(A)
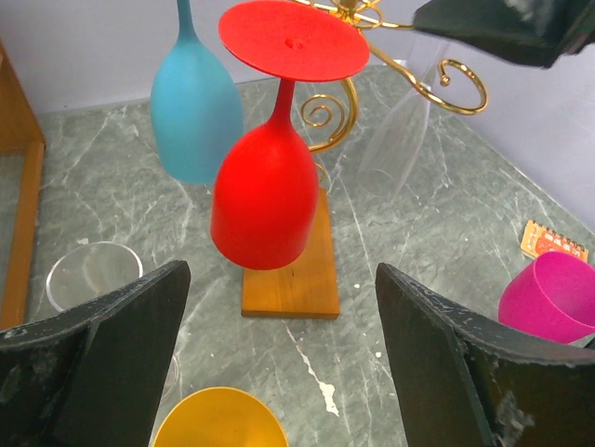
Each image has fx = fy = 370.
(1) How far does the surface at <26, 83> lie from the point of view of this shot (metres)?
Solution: About 0.57 m
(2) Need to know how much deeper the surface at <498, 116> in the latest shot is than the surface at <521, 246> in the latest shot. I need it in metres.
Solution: About 0.20 m
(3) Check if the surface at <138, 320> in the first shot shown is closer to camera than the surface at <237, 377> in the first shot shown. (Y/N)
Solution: Y
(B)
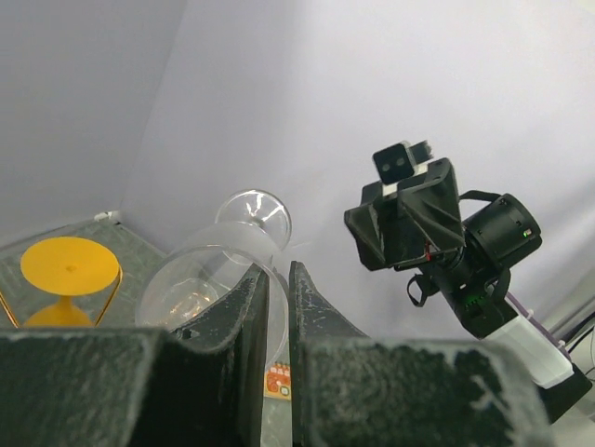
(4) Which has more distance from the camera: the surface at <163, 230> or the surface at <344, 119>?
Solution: The surface at <163, 230>
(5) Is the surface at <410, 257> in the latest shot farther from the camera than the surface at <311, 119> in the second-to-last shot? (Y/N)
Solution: N
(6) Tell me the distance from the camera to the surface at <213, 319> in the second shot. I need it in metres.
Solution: About 0.09 m
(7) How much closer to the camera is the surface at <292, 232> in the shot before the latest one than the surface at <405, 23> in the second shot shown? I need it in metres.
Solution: 0.42 m
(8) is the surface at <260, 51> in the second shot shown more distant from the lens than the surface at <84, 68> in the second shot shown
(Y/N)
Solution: Y
